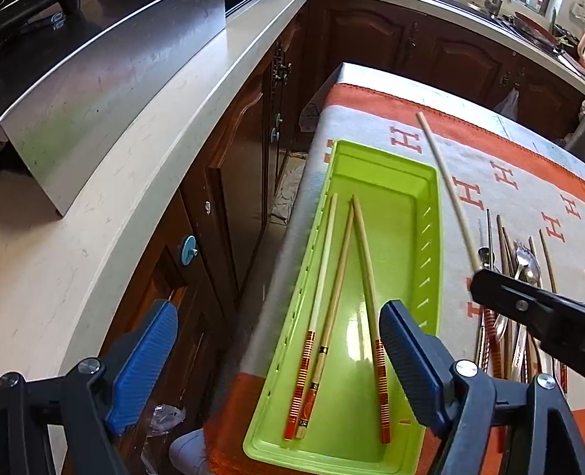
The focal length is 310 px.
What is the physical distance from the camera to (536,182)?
1.303ft

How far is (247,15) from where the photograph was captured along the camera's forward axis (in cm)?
39.7

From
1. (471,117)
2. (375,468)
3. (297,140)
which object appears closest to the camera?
(375,468)

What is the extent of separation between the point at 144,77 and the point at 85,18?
100 millimetres

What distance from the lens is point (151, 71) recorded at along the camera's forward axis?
0.760 feet

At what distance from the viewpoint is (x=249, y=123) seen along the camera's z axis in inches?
19.70

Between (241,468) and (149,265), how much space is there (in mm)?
195

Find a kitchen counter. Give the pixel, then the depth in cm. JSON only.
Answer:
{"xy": [116, 195], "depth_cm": 18.7}

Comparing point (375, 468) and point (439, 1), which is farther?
point (439, 1)

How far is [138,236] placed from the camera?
19.6cm

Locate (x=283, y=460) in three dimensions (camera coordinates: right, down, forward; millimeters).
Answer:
(-3, 143, 160)

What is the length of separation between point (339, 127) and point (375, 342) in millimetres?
283

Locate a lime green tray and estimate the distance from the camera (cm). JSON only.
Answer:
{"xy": [396, 205], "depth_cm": 33.0}

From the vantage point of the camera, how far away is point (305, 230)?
0.30 metres

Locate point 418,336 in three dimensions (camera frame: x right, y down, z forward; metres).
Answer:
(0.041, 0.032, 0.091)

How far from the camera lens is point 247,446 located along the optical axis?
0.520ft

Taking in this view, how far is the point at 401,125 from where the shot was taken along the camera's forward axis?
1.371ft

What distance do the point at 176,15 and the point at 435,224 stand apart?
1.080 ft

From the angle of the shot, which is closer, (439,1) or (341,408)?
(341,408)
